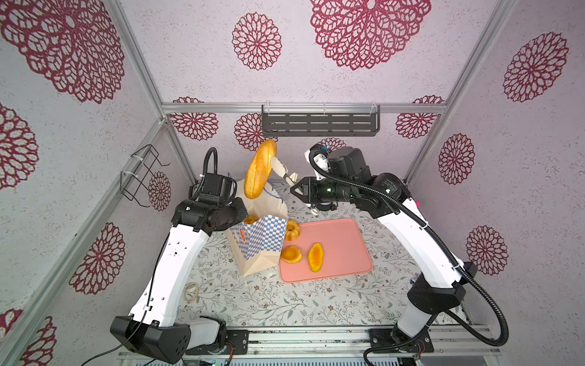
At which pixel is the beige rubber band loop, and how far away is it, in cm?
(186, 287), 85.7 cm
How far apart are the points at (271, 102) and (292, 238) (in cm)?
57.8
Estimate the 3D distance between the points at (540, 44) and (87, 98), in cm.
124.7
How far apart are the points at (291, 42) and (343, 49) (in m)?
0.187
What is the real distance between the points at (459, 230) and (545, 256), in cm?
31.6
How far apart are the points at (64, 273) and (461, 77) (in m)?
1.372
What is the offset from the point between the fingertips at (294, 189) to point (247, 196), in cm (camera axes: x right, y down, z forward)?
-15.2, 1.7, 9.3
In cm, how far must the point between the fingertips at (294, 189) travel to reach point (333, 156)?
20.5
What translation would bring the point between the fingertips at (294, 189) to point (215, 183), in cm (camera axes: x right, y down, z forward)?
-18.7, -0.9, -11.2
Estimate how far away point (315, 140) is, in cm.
109.6
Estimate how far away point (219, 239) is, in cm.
101.4
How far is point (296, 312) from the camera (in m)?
0.820
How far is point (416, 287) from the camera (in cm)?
49.3
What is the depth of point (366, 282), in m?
0.888
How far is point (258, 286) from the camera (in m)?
0.876
